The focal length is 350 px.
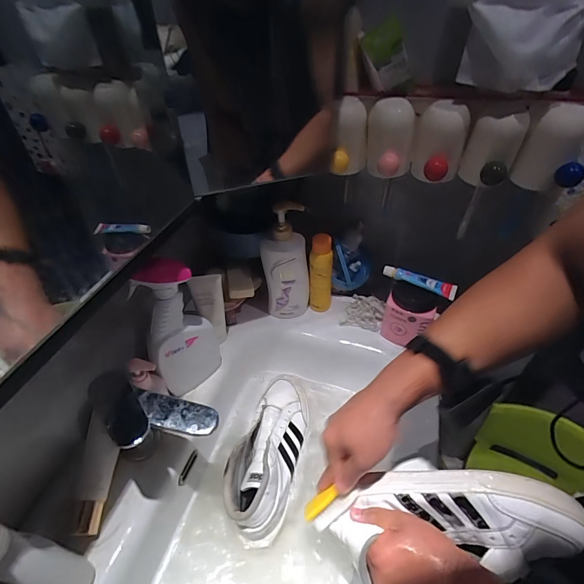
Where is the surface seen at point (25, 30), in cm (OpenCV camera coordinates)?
(-45.4, -44.6, 60.0)

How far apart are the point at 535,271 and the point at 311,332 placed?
437 millimetres

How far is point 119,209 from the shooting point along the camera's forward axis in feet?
3.202

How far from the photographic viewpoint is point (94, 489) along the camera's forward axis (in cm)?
46.5

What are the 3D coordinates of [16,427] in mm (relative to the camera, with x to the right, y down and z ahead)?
(-341, 168, 436)

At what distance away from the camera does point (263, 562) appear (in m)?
0.527

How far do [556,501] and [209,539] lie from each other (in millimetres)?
467

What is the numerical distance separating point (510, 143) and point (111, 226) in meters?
0.757

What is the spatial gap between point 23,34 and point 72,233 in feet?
1.937

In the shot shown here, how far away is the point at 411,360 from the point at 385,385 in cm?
4.1

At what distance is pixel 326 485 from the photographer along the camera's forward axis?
17.67 inches

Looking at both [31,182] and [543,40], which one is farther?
[31,182]

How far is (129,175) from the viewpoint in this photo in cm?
81.2

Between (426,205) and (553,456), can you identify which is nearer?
(426,205)

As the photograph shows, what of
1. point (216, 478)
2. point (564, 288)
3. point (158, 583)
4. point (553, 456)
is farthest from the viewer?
point (553, 456)

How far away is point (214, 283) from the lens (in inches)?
23.65

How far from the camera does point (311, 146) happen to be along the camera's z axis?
2.498ft

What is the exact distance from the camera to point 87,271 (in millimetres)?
1185

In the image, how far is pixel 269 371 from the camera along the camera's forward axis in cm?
73.5

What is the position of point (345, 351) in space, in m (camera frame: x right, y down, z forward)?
(0.109, 0.121, 0.715)

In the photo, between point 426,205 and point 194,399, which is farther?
point 426,205

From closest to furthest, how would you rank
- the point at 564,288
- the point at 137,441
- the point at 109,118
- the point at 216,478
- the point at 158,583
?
the point at 564,288, the point at 137,441, the point at 158,583, the point at 216,478, the point at 109,118
